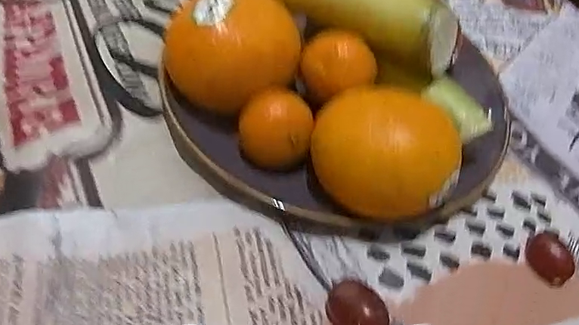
Horizontal direction for moving the biggest orange at <233, 44> to the big stickered orange at <385, 149>? (left/right) right
Is the big stickered orange at <385, 149> too wide for the jaws at an opening of 8 centimetres? Return a boolean. False
How must the dark plate at <204, 139> translate in the camera frame (left/right, up/down, forward/back) to arrive where the biggest orange at <233, 44> is? I need it in centimetres. right 1.5, up 3.8, back 1.7
Which way does the big stickered orange at <385, 149> have to go in the picture to reach the biggest orange at <233, 44>? Up or down? up
